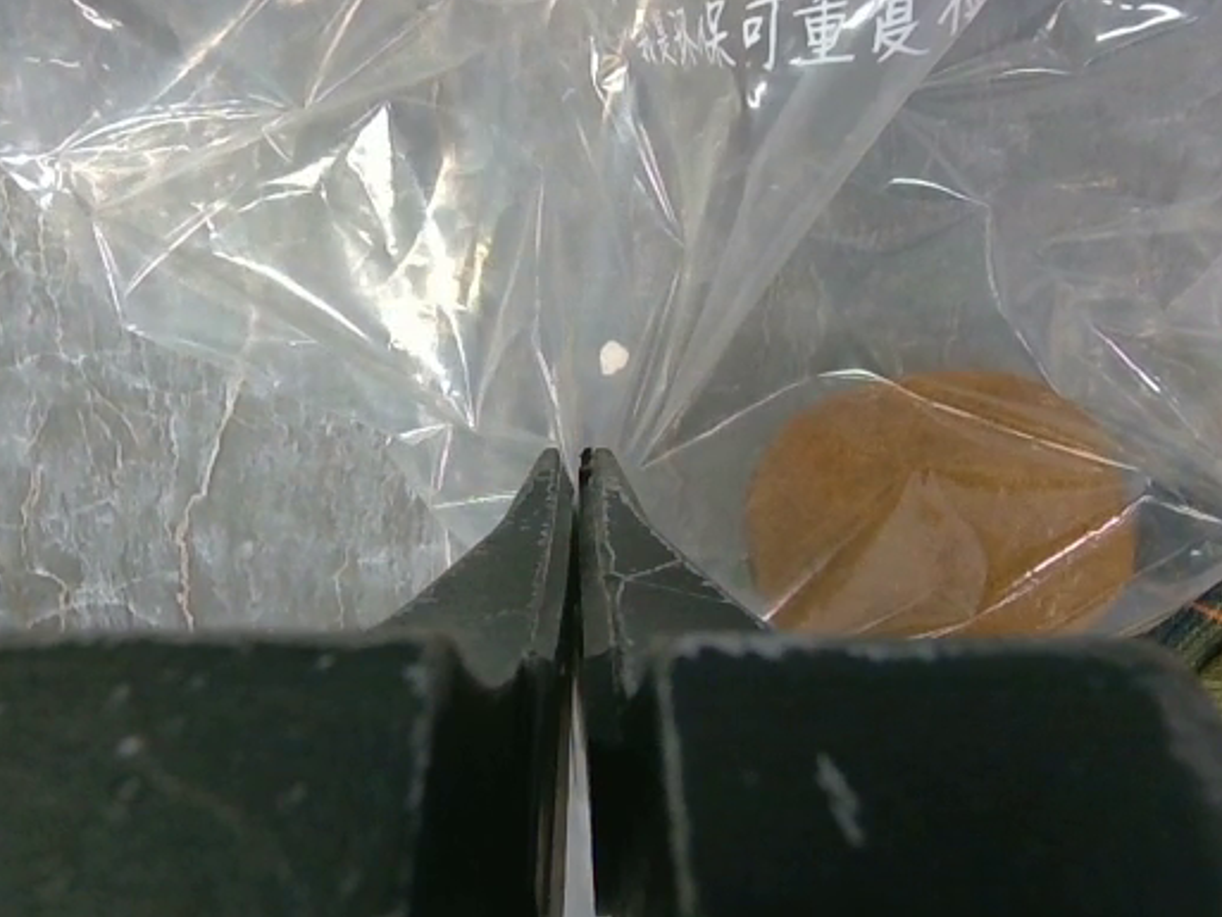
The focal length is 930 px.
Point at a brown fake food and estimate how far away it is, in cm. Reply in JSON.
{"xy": [934, 501], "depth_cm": 18.6}
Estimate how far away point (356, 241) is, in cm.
19.0
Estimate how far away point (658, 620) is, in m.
0.08
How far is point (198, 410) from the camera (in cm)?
20.1
